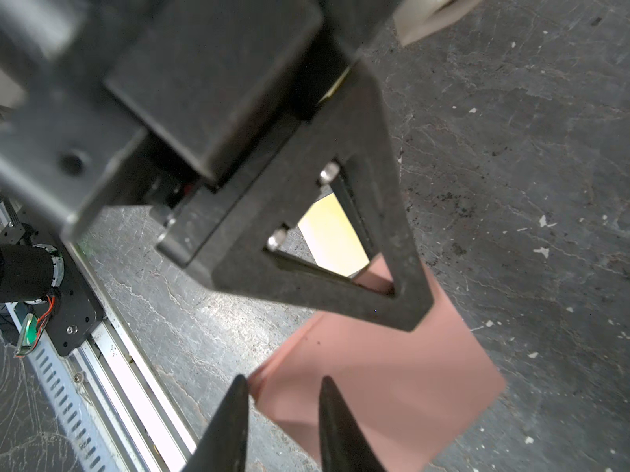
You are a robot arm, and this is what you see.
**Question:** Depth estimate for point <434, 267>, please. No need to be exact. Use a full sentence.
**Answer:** In camera coordinates, point <434, 267> has a depth of 26 cm.

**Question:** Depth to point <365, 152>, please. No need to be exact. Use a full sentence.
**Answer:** Measured from the camera, point <365, 152> is 7 cm away.

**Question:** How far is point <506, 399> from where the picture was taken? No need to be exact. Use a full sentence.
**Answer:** From the lens, point <506, 399> is about 24 cm away.

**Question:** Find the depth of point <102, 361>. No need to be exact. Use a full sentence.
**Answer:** In camera coordinates, point <102, 361> has a depth of 29 cm.

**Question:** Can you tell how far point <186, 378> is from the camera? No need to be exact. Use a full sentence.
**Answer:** Point <186, 378> is at a depth of 27 cm.

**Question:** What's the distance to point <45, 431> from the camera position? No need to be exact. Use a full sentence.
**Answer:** Seen from the camera, point <45, 431> lies at a depth of 28 cm.

